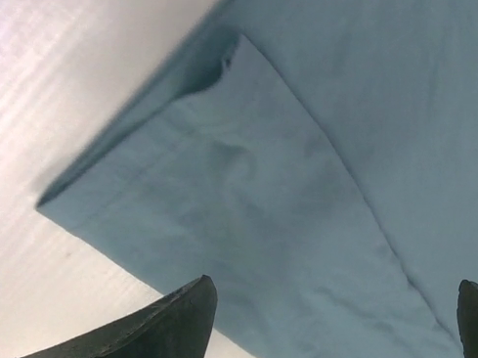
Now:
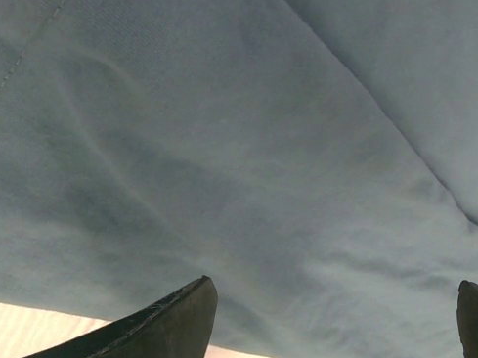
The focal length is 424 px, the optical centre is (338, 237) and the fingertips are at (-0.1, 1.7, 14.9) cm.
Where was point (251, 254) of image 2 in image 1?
[274, 272]
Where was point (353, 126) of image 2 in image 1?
[346, 204]
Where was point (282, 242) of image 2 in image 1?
[293, 270]
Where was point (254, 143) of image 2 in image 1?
[294, 203]
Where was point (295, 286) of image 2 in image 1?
[295, 303]
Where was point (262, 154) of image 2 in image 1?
[296, 211]
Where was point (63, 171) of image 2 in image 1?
[193, 199]
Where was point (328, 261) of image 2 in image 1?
[317, 292]
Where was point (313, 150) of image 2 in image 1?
[323, 215]
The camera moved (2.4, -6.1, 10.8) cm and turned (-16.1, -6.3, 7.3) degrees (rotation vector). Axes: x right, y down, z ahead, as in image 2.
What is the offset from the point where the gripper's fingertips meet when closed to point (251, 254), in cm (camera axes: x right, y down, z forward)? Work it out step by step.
Match in image 1: (274, 272)
Lens distortion: small
Corrected for the turn = (274, 272) rotated by (16.1, 6.3, -7.3) degrees = (318, 157)
Shift in y = 157 − 254 = -97 px
Pixels from centre = 157 − 237 = -80 px
Depth = (focal length × move down − pixels from centre × move ahead) ÷ shift = (424 × (-6.1) − (-80) × 10.8) ÷ (-97) = (-2586.4 − (-864)) ÷ (-97) = -1722.4 ÷ (-97) = 17.8 cm
Right of the camera = (x − centre x) × depth ÷ focal length = (251 − 338) × 17.8 ÷ 424 = -3.7 cm
Down from the camera = (y − centre y) × depth ÷ focal length = (254 − 237) × 17.8 ÷ 424 = 0.7 cm
From the fingertips = (right, down, depth) − fingertips = (-3.7, 0.7, 17.8) − (-0.1, 1.7, 14.9) = (-3.6, -1.0, 2.9) cm
Between the fingers? no
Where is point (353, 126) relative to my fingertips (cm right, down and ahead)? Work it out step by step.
Match in image 1: (346, 204)
Lens distortion: small
Corrected for the turn = (346, 204) rotated by (16.1, 6.3, -7.3) degrees = (383, 74)
Shift in y = 74 − 126 = -52 px
Pixels from centre = 74 − 237 = -163 px
Depth = (focal length × move down − pixels from centre × move ahead) ÷ shift = (424 × (-6.1) − (-163) × 10.8) ÷ (-52) = (-2586.4 − (-1760.4)) ÷ (-52) = -826 ÷ (-52) = 15.9 cm
Right of the camera = (x − centre x) × depth ÷ focal length = (353 − 338) × 15.9 ÷ 424 = 0.6 cm
Down from the camera = (y − centre y) × depth ÷ focal length = (126 − 237) × 15.9 ÷ 424 = -4.2 cm
From the fingertips = (right, down, depth) − fingertips = (0.6, -4.2, 15.9) − (-0.1, 1.7, 14.9) = (0.7, -5.9, 1.0) cm
Between the fingers? no
